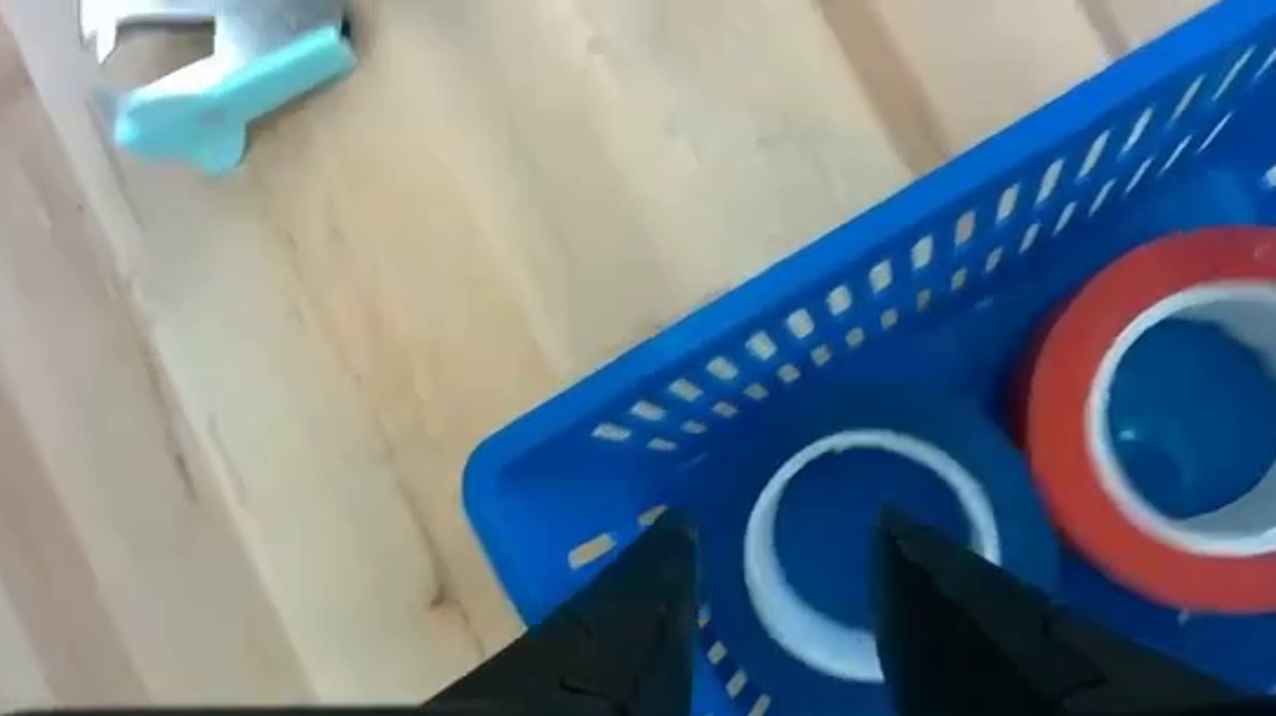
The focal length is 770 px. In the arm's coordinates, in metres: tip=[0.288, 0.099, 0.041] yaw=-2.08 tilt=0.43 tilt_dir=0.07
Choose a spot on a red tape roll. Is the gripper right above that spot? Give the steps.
Red tape roll: at (1201, 571)
Where the gripper would land: (834, 511)
Offset right in the image ~ 0.063 m
Offset up in the image ~ -0.006 m
Image right, in the arm's axes = (cos(yaw), sin(yaw)) = (cos(-2.08), sin(-2.08)) = (-0.487, -0.873)
Image up, in the arm's axes = (-sin(yaw), cos(yaw)) = (0.873, -0.487)
Move = offset right * image right + offset up * image up = 0.063 * (-0.487, -0.873) + (-0.006) * (0.873, -0.487) = (-0.036, -0.052) m
Target = tip + move = (0.288, 0.099) + (-0.036, -0.052) = (0.252, 0.047) m
Distance to move = sqrt((-0.036)**2 + (-0.052)**2) = 0.063 m
Lined up (within 0.02 m)? 0.063 >= 0.02, so no
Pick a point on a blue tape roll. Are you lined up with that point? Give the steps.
Blue tape roll: at (1013, 538)
Where the gripper would land: (834, 511)
Offset right in the image ~ 0.033 m
Offset up in the image ~ -0.002 m
Image right, in the arm's axes = (cos(yaw), sin(yaw)) = (cos(-2.08), sin(-2.08)) = (-0.487, -0.873)
Image up, in the arm's axes = (-sin(yaw), cos(yaw)) = (0.873, -0.487)
Move = offset right * image right + offset up * image up = 0.033 * (-0.487, -0.873) + (-0.002) * (0.873, -0.487) = (-0.018, -0.028) m
Target = tip + move = (0.288, 0.099) + (-0.018, -0.028) = (0.270, 0.071) m
Distance to move = sqrt((-0.018)**2 + (-0.028)**2) = 0.033 m
Lined up (within 0.02 m)? 0.033 >= 0.02, so no
